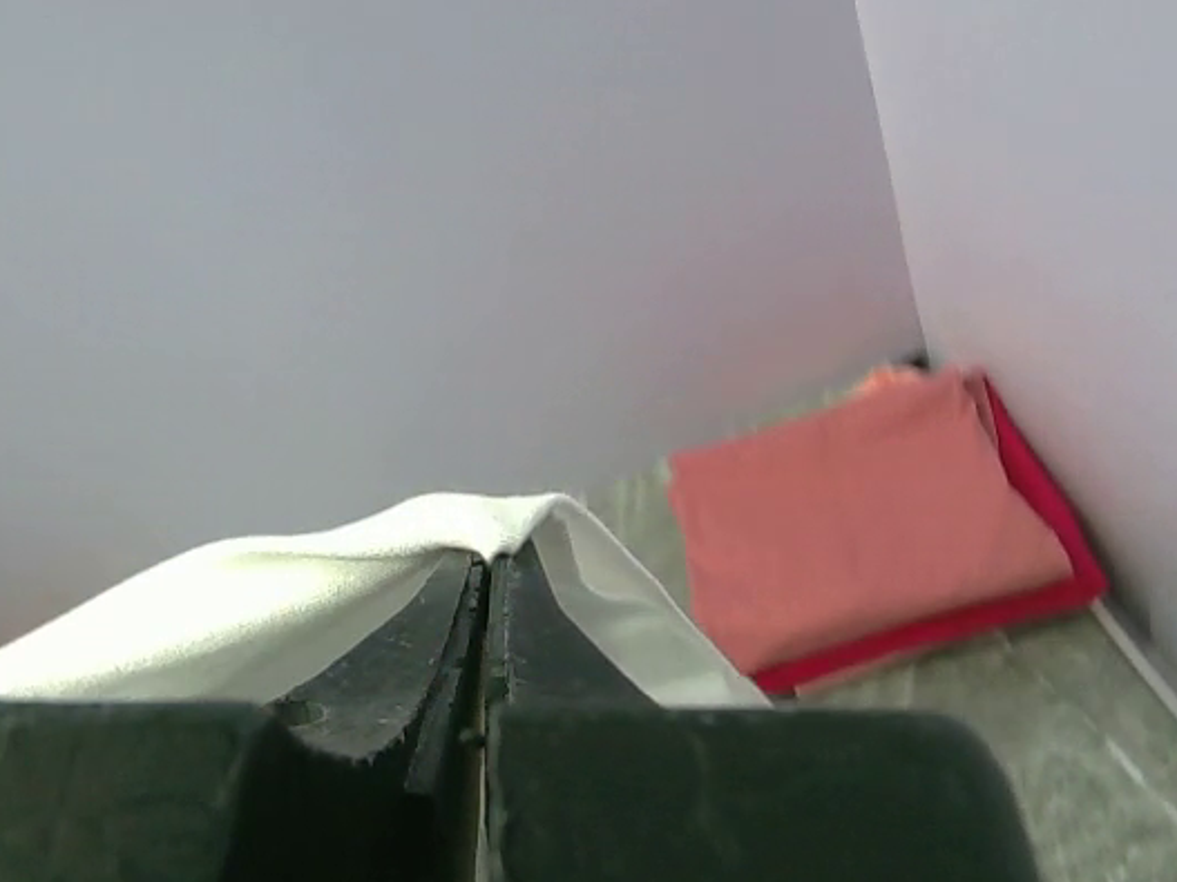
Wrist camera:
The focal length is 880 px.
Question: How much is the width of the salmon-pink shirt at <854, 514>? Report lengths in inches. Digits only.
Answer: 9.3

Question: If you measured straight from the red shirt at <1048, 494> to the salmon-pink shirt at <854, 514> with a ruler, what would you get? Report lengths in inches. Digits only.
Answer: 5.2

